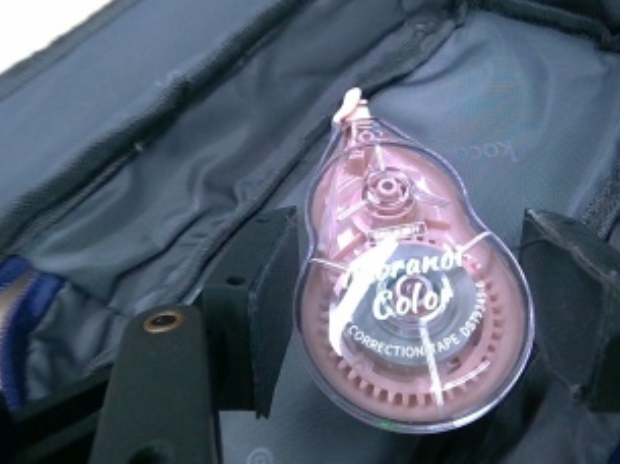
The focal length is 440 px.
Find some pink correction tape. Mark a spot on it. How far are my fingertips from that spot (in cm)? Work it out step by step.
Where the fingertips would meet: pixel (411, 249), depth ~ 11.4 cm
Pink correction tape: pixel (413, 308), depth ~ 8.7 cm
Ahead = object depth - fingertip depth = 8.7 - 11.4 = -2.7 cm
Right of the fingertips ~ -0.2 cm
Down from the fingertips ~ 1.0 cm
Total distance = sqrt(ahead**2 + right**2 + down**2) = sqrt((-2.7)**2 + (-0.2)**2 + 1.0**2) = 2.9 cm
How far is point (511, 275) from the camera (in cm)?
9.2
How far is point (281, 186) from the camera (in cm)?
15.4
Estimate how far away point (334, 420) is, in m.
0.113
